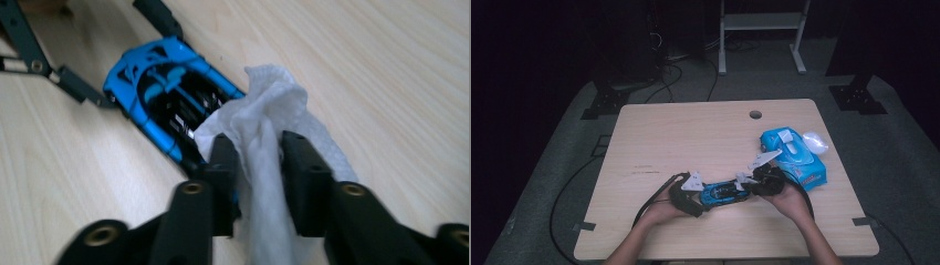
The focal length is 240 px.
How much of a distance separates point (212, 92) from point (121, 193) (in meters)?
0.088

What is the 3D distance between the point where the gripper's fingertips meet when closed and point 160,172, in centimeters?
7.7

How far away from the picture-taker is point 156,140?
0.474 feet

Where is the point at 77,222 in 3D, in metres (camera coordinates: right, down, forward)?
(-0.098, 0.056, 0.149)

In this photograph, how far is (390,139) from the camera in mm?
166

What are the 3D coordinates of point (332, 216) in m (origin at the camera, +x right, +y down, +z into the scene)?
(0.028, 0.024, 0.068)

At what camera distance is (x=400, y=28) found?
0.669ft

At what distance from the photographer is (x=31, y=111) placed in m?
0.178

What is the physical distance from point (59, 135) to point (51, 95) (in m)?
0.036

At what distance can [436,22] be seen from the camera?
0.676 feet

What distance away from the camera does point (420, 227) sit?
14.5 centimetres

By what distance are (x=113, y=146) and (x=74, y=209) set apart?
0.046m

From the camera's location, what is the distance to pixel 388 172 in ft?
0.518

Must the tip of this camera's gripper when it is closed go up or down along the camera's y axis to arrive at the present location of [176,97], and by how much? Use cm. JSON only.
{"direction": "up", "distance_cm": 3.1}

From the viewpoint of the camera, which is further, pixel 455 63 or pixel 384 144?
pixel 455 63

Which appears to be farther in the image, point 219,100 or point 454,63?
point 454,63

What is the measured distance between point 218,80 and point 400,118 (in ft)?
0.440

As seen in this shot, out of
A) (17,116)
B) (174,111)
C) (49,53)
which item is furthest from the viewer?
(49,53)

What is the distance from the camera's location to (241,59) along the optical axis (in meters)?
0.194

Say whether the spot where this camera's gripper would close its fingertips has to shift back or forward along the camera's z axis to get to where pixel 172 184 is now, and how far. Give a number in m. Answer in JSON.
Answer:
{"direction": "forward", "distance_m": 0.044}

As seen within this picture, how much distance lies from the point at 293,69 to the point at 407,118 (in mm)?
89

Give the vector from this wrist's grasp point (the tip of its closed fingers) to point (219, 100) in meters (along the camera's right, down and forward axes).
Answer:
(-0.018, -0.030, 0.042)

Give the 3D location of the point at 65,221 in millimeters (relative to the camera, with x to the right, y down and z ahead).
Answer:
(-105, 55, 149)

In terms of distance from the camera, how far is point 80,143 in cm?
16.8

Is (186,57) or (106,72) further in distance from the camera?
(106,72)

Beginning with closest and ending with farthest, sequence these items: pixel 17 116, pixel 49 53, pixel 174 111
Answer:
pixel 174 111 < pixel 17 116 < pixel 49 53

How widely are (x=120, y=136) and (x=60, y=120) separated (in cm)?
4.9
